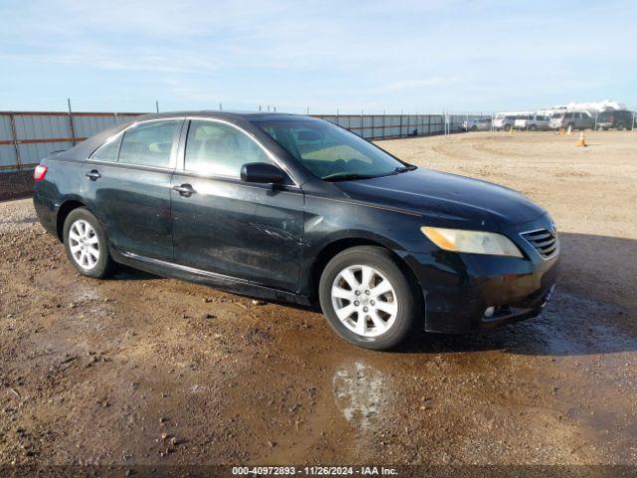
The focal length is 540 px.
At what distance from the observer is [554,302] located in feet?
15.6

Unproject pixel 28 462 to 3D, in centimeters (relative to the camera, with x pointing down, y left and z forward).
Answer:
(109, 141, 261)

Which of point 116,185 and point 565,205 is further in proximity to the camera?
point 565,205

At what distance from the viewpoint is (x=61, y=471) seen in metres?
2.55

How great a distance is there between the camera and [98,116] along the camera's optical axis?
18.9 m

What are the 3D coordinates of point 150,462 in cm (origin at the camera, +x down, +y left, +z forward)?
(109, 82, 262)

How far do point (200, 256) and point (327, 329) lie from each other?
1.20 meters

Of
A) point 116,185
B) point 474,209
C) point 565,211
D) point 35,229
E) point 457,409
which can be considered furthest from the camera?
point 565,211

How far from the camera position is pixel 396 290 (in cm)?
358

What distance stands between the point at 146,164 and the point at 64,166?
116 centimetres

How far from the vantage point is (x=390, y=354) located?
376 centimetres

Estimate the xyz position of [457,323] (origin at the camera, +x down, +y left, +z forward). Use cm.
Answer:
(55, -90, 350)

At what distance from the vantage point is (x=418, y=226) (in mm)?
3541

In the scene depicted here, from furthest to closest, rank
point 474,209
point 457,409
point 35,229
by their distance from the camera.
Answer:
point 35,229 > point 474,209 > point 457,409

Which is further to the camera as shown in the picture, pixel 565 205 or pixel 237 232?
pixel 565 205

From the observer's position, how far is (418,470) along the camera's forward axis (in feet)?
8.43

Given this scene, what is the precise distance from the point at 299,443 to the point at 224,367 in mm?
975

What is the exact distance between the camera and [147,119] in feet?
16.4

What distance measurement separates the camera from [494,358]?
12.2 ft

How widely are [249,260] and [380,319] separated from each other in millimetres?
1126

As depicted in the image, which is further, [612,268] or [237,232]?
[612,268]

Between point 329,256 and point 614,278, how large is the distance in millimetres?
3232

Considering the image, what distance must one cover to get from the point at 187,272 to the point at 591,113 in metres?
54.6
